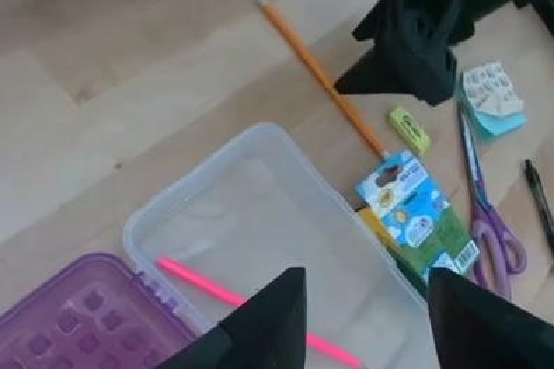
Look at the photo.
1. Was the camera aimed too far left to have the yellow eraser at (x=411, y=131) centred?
Yes.
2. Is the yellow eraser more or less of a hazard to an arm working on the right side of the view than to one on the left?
More.
